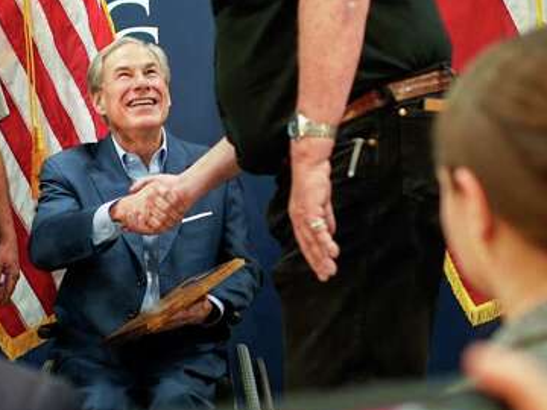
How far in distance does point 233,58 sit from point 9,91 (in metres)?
1.85

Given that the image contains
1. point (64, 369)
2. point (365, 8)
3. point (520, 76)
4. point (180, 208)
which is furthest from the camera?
point (64, 369)

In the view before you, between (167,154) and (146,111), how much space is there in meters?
0.16

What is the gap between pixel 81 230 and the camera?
3.43m

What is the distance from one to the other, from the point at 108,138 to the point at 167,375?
807 millimetres

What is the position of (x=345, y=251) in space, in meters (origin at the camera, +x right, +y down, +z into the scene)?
(0.12, 0.08, 2.11)

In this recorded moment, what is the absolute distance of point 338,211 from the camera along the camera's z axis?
83.5 inches

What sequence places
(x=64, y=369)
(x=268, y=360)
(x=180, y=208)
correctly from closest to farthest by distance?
(x=180, y=208) < (x=64, y=369) < (x=268, y=360)

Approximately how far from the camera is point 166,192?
8.65ft

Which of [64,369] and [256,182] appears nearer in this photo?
[64,369]

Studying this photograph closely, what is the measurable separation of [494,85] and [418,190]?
1061 mm

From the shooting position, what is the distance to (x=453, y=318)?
13.4 ft

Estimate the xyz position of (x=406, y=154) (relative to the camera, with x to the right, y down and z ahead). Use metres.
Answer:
(0.23, -0.09, 2.11)

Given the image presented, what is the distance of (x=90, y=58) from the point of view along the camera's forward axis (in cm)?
393

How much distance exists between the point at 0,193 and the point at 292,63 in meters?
1.66

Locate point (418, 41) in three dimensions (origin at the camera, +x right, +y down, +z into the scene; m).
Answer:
(0.26, -0.30, 2.21)

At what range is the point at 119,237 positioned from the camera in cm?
355

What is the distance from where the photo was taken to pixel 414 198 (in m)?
2.10

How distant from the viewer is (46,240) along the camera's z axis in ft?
11.5

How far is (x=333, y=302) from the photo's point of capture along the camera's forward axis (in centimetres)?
211

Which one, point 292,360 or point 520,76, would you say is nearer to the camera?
point 520,76

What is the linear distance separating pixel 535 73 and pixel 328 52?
1.08 m
